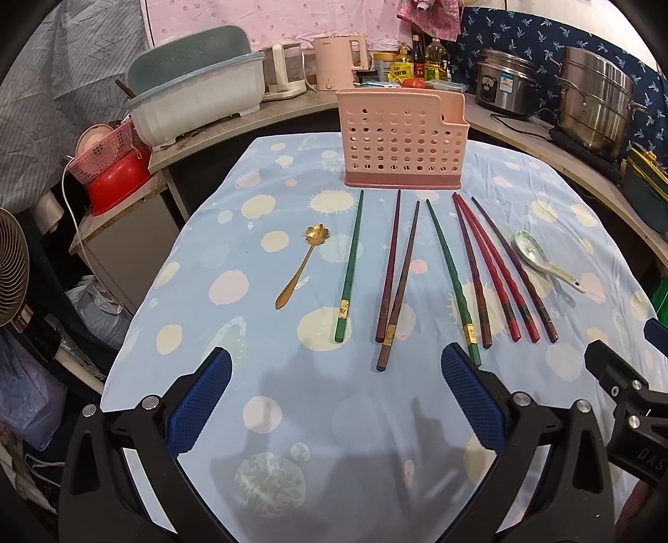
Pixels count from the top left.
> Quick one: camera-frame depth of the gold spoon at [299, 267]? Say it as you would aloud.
Eleven inches
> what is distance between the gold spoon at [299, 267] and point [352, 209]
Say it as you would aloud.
Five inches
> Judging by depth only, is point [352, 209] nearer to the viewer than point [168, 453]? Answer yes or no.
No
